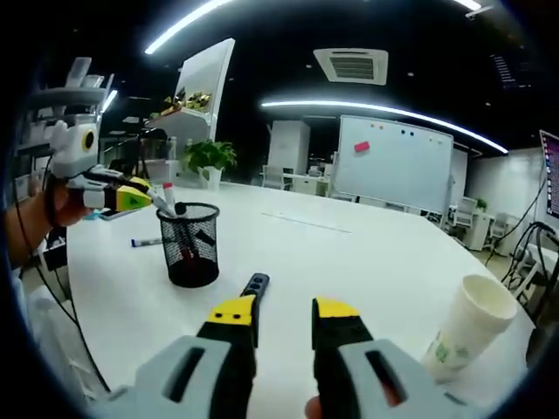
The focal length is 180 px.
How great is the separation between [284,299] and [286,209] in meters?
0.508

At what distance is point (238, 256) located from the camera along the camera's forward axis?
0.313 metres

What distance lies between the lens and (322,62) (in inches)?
74.47

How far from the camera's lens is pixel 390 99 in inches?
110.71

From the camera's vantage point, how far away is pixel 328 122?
549.4cm

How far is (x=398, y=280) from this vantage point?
262mm

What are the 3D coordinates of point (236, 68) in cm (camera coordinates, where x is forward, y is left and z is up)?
(247.0, 91.0, 252.8)

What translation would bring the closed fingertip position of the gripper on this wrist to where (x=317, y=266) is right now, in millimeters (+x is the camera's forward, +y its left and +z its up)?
(179, -41, -43)

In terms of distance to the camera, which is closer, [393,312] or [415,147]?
[393,312]

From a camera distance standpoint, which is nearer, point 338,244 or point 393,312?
point 393,312

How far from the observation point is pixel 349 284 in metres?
0.257

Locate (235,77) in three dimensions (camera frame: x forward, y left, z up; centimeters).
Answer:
(280.1, 101.3, 259.6)

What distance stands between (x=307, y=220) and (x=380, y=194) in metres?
0.842

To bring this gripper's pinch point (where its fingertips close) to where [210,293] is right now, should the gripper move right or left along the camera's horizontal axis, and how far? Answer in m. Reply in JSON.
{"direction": "left", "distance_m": 0.110}

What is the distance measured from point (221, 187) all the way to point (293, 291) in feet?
3.499

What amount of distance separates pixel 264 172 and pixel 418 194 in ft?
9.898

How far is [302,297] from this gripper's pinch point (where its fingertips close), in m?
0.111

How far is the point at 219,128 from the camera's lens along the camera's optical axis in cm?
433.4

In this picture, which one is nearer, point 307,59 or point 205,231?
point 205,231

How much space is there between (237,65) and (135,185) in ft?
11.095

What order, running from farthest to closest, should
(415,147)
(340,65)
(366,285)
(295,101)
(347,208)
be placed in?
(295,101) > (340,65) > (415,147) > (347,208) > (366,285)

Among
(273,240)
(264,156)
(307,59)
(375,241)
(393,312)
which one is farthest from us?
(264,156)

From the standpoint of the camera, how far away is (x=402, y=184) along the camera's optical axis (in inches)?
42.86

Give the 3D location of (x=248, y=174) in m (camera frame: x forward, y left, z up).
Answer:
(5.584, 1.209, 1.123)

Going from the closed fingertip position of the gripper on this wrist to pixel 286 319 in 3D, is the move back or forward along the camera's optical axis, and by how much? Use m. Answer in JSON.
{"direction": "forward", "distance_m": 0.053}

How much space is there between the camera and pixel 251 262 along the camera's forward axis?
298 mm

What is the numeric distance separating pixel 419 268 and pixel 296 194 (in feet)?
3.033
